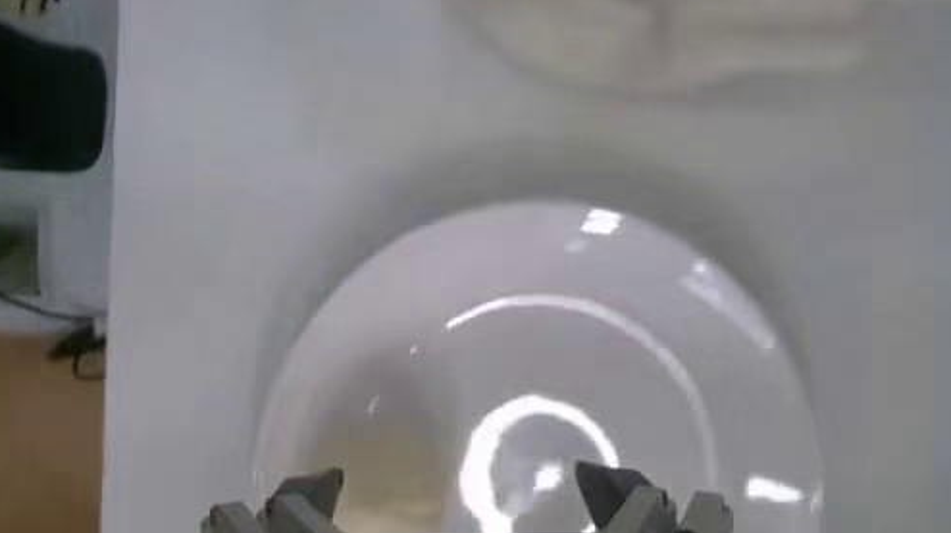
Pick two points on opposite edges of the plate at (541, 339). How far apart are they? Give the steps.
Real size ~ 30.5 cm
Edges: (324, 306), (821, 503)
Size in pixels = sqrt((821 - 324)**2 + (503 - 306)**2) = 535 px
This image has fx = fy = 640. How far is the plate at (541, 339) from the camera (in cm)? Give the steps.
Distance = focal length * real size / size in pixels = 640 * 30.5 / 535 = 36.5 cm
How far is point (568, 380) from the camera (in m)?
0.372
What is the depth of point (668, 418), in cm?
37.4
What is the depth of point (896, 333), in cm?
38.9
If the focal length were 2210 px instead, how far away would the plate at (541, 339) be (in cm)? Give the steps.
Distance = focal length * real size / size in pixels = 2210 * 30.5 / 535 = 126.0 cm
